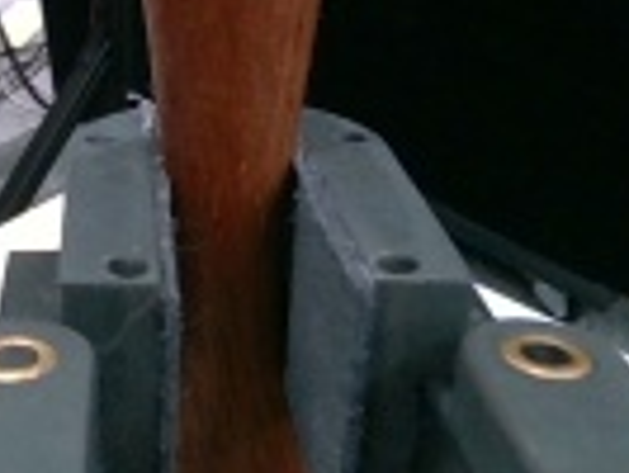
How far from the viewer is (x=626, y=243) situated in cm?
113.9

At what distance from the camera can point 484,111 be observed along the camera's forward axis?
114.3 cm

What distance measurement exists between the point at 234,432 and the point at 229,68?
0.124ft

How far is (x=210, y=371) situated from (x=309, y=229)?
0.020 meters

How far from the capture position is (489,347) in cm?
7.6

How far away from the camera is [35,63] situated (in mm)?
1910

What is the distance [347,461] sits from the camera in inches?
3.36

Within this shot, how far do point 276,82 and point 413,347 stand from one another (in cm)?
2.5

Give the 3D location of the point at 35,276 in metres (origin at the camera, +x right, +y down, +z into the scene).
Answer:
(-0.024, 0.004, 0.086)

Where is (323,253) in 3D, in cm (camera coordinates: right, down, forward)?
(0.0, 0.1, 8.6)

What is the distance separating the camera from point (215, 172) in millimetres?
91

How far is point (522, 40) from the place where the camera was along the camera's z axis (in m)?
1.075

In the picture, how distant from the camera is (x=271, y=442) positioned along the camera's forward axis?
106 mm

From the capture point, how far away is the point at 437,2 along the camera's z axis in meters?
1.101

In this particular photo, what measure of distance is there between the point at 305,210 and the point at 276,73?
12 mm

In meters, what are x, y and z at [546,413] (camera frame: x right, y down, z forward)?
(0.014, 0.011, 0.070)
